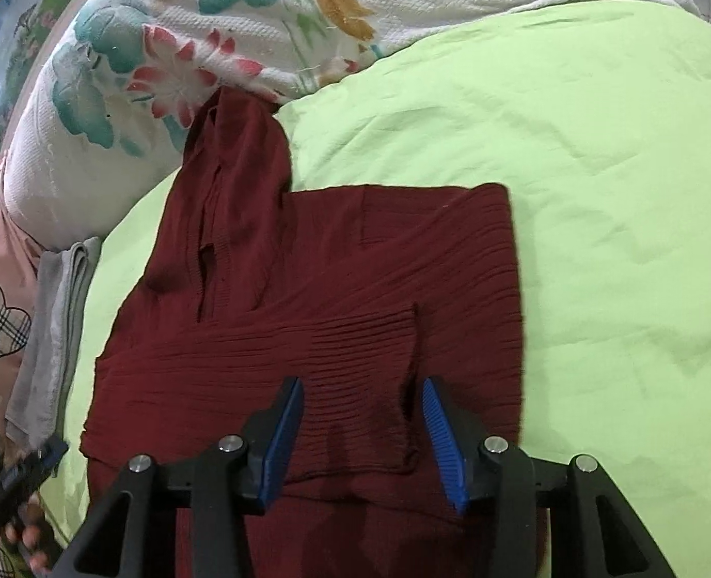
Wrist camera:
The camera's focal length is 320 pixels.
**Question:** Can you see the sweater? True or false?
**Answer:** True.

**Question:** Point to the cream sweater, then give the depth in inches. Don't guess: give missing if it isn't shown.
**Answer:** missing

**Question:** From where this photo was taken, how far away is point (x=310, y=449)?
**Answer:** About 6.0 inches.

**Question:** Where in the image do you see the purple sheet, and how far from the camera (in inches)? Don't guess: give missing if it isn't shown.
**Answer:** missing

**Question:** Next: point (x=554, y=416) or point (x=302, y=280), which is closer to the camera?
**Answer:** Point (x=554, y=416).

